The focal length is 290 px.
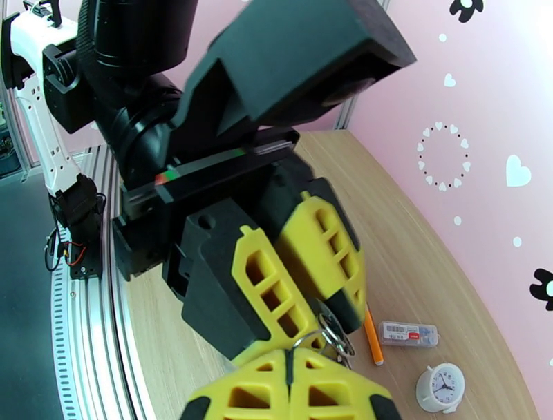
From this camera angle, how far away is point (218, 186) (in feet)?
0.351

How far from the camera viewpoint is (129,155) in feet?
0.410

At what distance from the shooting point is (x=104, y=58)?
0.316 feet

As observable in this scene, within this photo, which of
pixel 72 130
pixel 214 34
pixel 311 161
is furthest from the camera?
pixel 311 161

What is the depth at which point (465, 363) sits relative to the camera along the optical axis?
0.434m

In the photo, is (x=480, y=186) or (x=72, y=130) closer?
(x=72, y=130)

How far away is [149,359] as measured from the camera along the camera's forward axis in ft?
1.185

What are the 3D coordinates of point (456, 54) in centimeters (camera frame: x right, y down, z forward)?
(41.0, -39.3, 51.3)

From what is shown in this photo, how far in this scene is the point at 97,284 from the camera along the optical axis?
0.418 metres

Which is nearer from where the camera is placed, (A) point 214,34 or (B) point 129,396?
(B) point 129,396

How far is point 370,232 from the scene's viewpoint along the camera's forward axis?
0.627m

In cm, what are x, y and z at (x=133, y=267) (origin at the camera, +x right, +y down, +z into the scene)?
(-6.1, 2.0, 10.3)

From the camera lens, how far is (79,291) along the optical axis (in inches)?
15.62

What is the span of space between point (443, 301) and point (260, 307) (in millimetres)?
576

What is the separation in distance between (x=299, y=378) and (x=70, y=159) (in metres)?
0.461

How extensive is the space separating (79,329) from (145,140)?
16.58 inches

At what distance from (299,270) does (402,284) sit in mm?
488

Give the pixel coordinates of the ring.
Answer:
[327,336]
